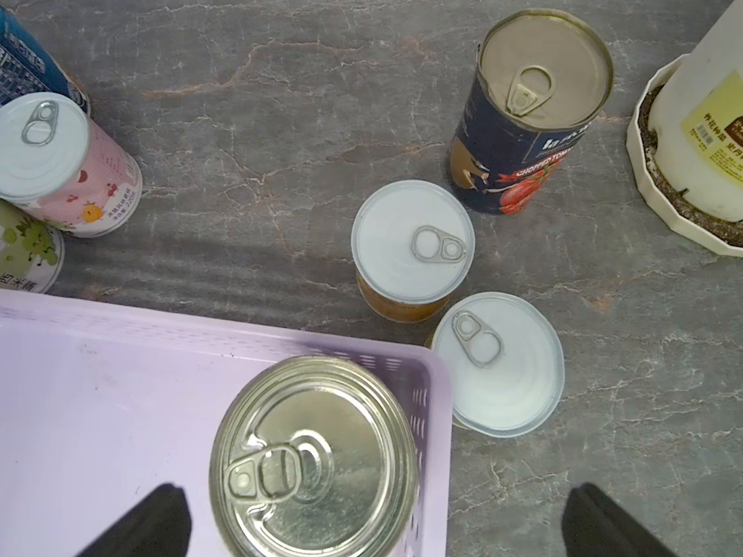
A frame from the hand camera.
From the end effector fingertips to the silver-topped can near x=315, y=449 it is 0.077 m.
To face the dull-topped can near x=49, y=161 head-on, the hand should translate 0.210 m to the left and 0.038 m up.
In the gripper's forward direction, the gap from the tips to the dull-topped can near x=49, y=161 measures 0.199 m.
